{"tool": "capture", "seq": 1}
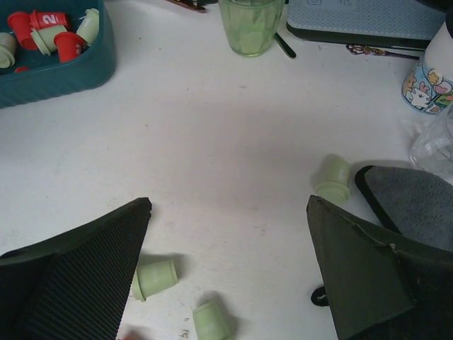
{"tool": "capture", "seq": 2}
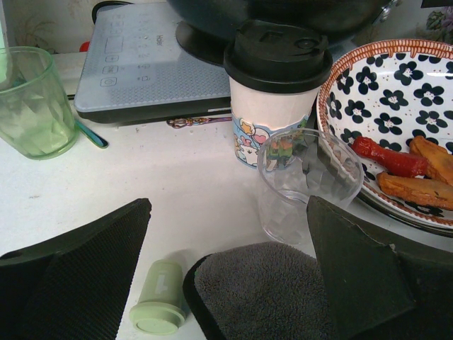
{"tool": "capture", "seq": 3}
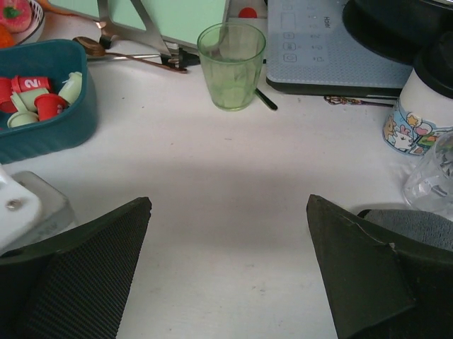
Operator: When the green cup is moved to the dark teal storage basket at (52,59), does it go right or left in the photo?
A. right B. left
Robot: B
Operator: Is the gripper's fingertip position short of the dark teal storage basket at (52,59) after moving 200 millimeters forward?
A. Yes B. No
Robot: A
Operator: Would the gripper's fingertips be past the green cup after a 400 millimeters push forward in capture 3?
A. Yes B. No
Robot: A
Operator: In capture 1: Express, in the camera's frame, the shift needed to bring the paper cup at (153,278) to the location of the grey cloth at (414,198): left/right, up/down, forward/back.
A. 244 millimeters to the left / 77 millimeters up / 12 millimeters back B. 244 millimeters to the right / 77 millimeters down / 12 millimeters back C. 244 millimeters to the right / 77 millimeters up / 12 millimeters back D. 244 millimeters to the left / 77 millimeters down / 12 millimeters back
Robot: C
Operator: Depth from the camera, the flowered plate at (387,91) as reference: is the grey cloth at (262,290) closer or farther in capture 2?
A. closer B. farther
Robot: A
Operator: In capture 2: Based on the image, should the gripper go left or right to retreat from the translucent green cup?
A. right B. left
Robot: A
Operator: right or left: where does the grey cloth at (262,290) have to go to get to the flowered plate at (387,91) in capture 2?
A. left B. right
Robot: B
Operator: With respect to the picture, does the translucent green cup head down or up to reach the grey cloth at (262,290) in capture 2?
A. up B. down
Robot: B
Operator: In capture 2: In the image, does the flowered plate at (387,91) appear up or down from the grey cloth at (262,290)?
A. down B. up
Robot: B
